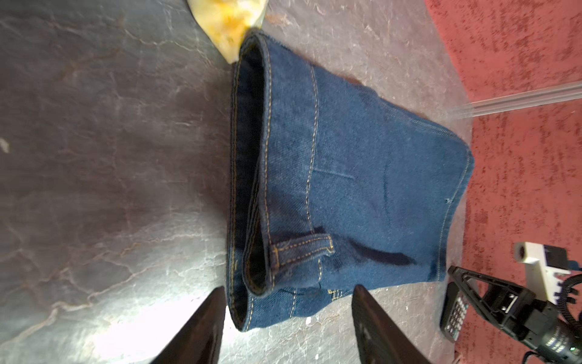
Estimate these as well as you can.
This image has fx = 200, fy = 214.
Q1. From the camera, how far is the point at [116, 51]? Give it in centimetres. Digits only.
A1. 10.9

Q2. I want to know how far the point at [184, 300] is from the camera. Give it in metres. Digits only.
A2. 0.133

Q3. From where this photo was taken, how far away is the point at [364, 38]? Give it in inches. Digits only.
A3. 10.2

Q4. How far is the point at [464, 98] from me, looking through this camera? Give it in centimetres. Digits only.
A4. 57.9

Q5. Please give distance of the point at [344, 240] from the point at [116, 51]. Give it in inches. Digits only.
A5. 8.2

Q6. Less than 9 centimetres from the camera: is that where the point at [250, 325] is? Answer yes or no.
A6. No

